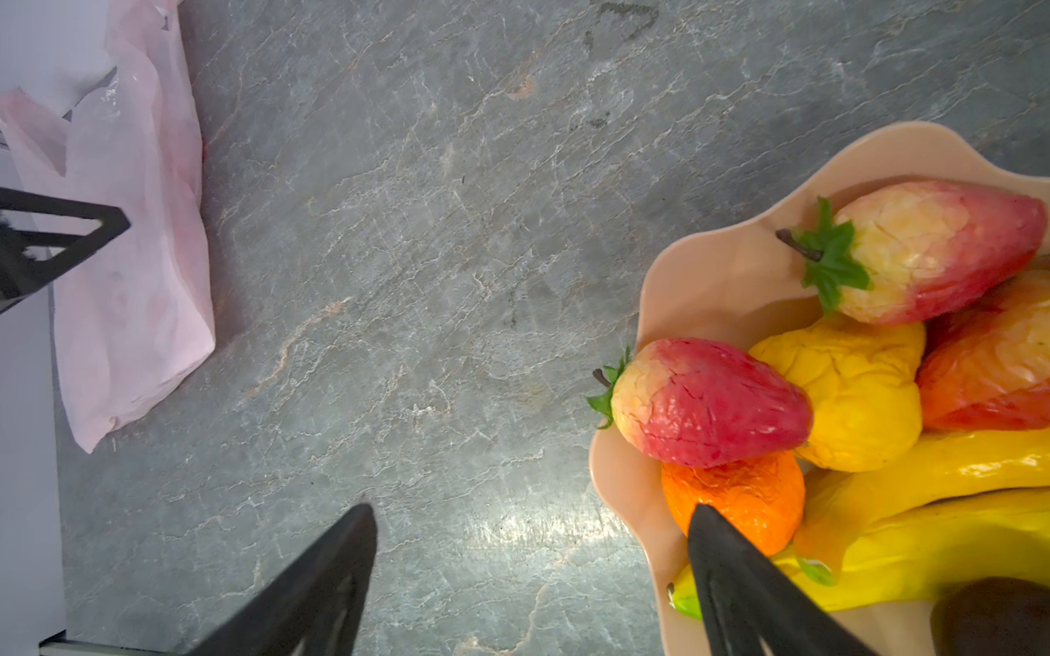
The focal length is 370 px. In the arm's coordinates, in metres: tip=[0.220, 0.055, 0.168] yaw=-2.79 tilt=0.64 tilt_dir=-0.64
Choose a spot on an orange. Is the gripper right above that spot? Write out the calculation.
Orange: pixel (756, 488)
Going straight down, the gripper lands at: (596, 439)
Gap right in the image ≈ 0.066 m
Gap up in the image ≈ -0.012 m
Image right, in the arm's axes = (cos(yaw), sin(yaw)) = (cos(-2.79), sin(-2.79)) = (-0.939, -0.344)
Image up, in the arm's axes = (-sin(yaw), cos(yaw)) = (0.344, -0.939)
Move = gap right × image right + gap up × image up = 0.066 × (-0.939, -0.344) + (-0.012) × (0.344, -0.939) = (-0.066, -0.011) m
New position = tip + move = (0.220, 0.055) + (-0.066, -0.011) = (0.154, 0.044) m
Length of the move = √((-0.066)² + (-0.011)²) = 0.067 m
Lined up (within 0.02 m)? 0.067 ≥ 0.02, so no
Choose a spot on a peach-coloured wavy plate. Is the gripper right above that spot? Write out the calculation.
Peach-coloured wavy plate: pixel (723, 290)
Going straight down, the gripper lands at: (596, 439)
Gap right in the image ≈ 0.059 m
Gap up in the image ≈ 0.069 m
Image right, in the arm's axes = (cos(yaw), sin(yaw)) = (cos(-2.79), sin(-2.79)) = (-0.939, -0.344)
Image up, in the arm's axes = (-sin(yaw), cos(yaw)) = (0.344, -0.939)
Move = gap right × image right + gap up × image up = 0.059 × (-0.939, -0.344) + 0.069 × (0.344, -0.939) = (-0.032, -0.085) m
New position = tip + move = (0.220, 0.055) + (-0.032, -0.085) = (0.188, -0.030) m
Length of the move = √((-0.032)² + (-0.085)²) = 0.091 m
Lined up (within 0.02 m)? 0.091 ≥ 0.02, so no
